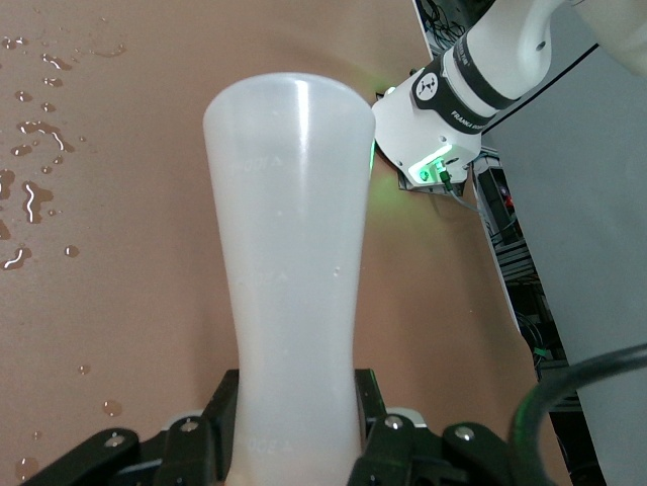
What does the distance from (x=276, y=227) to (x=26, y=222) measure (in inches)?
12.19

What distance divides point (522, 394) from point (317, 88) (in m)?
0.638

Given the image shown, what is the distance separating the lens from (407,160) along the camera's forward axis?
0.602 metres

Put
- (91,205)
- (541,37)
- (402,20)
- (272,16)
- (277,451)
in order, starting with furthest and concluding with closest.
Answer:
(402,20) → (272,16) → (541,37) → (91,205) → (277,451)

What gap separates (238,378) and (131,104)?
0.379 metres

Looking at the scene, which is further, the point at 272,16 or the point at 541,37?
the point at 272,16

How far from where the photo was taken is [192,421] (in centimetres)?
11.6

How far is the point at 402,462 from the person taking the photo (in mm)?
92

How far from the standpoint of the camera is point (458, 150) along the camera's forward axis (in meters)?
0.608

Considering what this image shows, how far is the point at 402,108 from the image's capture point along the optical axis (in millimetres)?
571

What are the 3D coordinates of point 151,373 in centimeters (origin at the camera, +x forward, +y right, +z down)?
(34.3, -15.4, 11.3)

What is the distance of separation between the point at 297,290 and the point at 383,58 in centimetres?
71.4

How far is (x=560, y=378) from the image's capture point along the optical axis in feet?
0.500

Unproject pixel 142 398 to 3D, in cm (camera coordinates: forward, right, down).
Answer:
(33.2, -15.7, 13.1)

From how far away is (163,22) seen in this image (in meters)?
0.480

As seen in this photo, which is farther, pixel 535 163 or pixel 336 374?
pixel 535 163

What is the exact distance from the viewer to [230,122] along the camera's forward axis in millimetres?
132

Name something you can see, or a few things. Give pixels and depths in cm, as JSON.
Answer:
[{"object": "sauce", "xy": [291, 264], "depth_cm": 13.1}]
